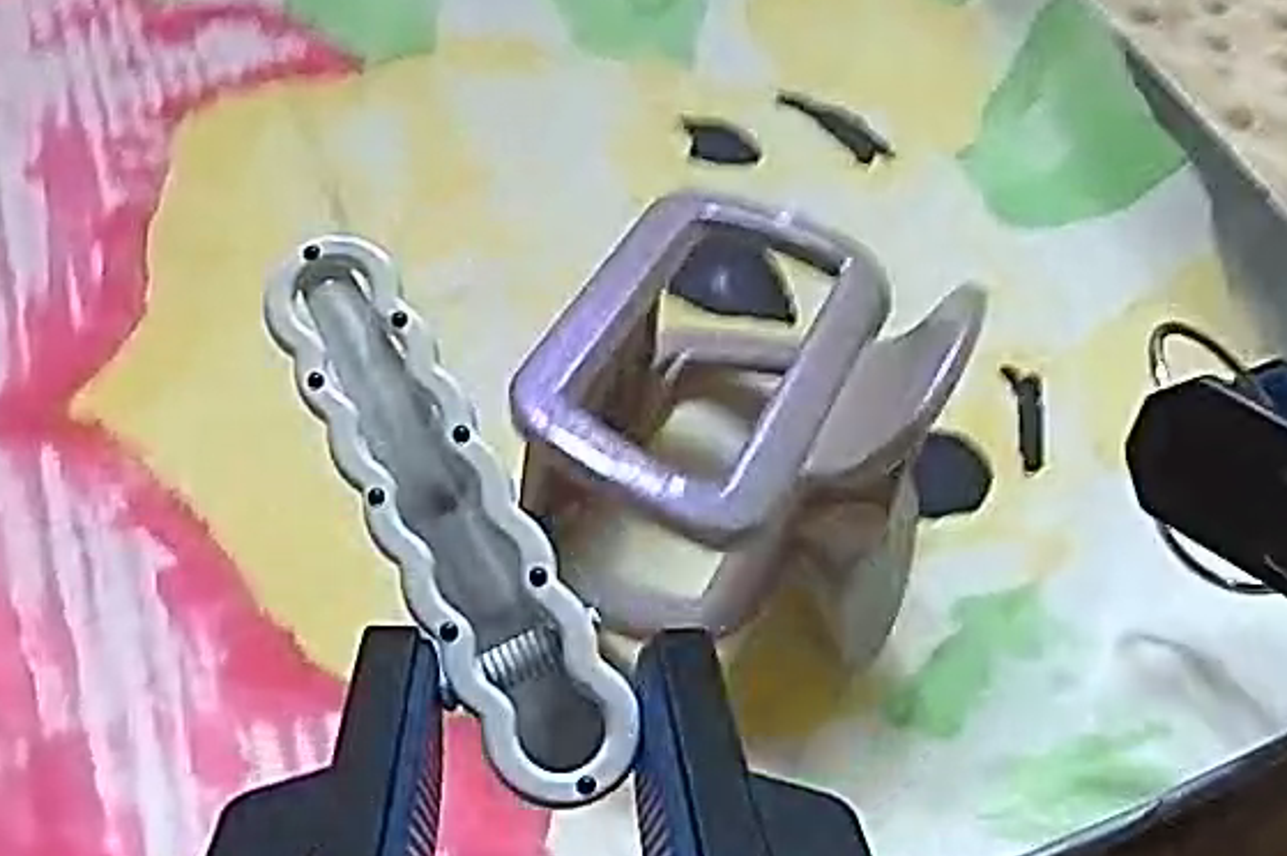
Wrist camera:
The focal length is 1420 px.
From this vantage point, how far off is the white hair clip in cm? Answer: Roughly 13 cm from the viewpoint.
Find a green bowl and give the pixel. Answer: I can't find the green bowl in this picture.
